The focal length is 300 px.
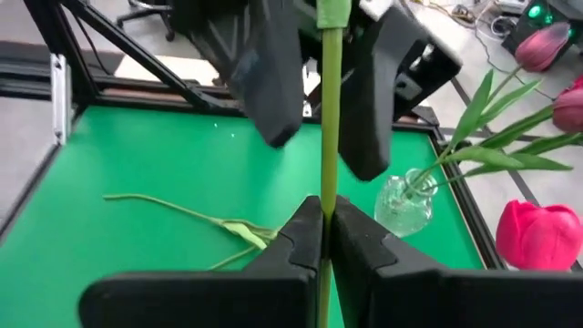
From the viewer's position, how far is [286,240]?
0.07m

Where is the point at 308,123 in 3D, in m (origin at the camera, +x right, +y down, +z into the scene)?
(0.039, -0.086, 0.644)

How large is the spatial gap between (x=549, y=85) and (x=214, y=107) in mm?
3148

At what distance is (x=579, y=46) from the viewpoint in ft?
8.35

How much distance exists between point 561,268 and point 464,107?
2.35 metres

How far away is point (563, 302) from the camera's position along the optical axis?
3.5cm

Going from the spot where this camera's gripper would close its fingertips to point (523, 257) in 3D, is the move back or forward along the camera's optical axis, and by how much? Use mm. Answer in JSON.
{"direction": "forward", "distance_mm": 69}

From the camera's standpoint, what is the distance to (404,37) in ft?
0.42

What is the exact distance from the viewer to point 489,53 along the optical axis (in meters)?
2.80

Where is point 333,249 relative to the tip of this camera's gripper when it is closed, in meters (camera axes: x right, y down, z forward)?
(0.002, 0.007, -0.021)

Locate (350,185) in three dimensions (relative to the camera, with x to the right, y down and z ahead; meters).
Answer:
(0.111, 0.042, 0.550)

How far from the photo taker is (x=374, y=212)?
0.49 metres

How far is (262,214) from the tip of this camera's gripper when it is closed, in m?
0.39

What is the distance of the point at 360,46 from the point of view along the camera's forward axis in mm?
137

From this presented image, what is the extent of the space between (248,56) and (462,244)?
541 mm

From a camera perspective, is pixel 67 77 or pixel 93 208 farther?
pixel 67 77

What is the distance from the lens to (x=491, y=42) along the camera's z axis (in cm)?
296.5

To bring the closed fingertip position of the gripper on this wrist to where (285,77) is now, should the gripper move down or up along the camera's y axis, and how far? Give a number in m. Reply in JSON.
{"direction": "up", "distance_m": 0.043}

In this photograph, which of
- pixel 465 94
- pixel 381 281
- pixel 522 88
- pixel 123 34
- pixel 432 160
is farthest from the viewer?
pixel 465 94

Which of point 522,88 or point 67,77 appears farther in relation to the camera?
point 67,77

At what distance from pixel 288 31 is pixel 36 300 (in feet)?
1.57

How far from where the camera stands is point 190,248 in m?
0.44

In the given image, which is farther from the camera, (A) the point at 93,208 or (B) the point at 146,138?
(B) the point at 146,138

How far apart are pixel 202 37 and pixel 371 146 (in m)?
0.08

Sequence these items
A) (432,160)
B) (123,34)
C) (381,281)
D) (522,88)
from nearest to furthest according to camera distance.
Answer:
(381,281) → (522,88) → (123,34) → (432,160)

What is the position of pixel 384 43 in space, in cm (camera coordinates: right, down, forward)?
(4.1, -5.2, 12.7)

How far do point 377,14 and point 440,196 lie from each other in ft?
1.68
